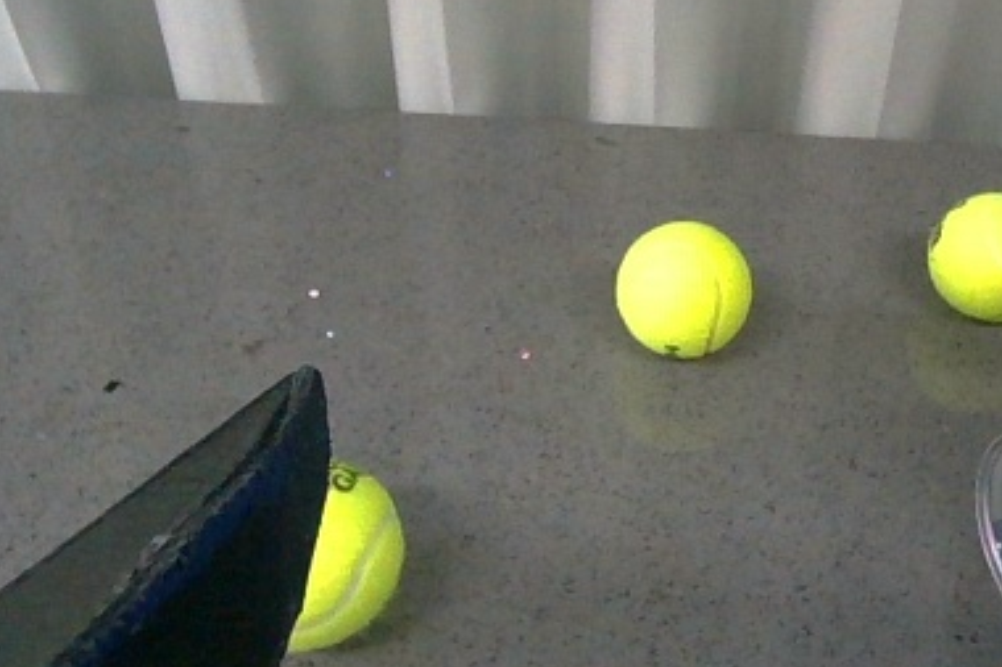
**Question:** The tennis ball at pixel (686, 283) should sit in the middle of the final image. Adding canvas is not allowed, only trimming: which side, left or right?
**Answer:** left

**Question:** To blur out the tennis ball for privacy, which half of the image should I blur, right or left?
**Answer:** right

